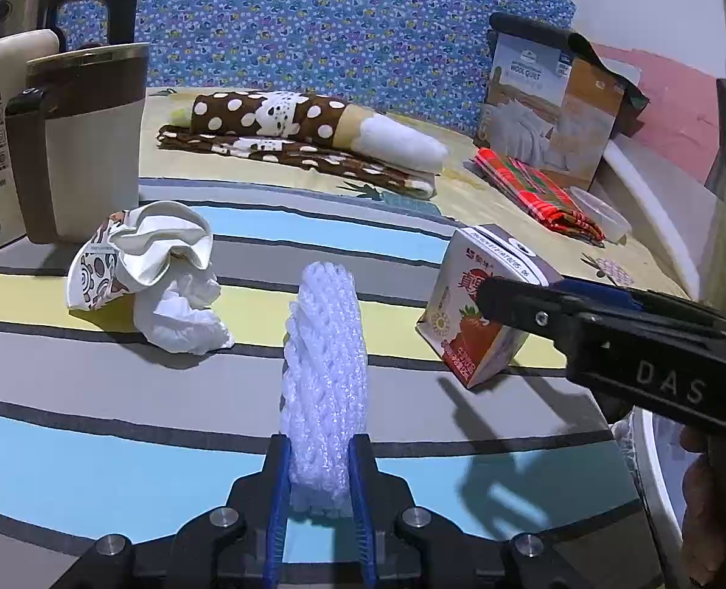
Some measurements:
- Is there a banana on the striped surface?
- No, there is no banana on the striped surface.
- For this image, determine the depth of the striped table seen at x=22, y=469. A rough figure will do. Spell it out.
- Nine centimetres.
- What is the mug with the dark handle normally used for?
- Holding drinks
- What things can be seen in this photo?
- There is a mug, a crumpled paper cup, white tissue, a white foam net, a small drink carton, folded cloths, a cardboard quilt box and black gripper parts.
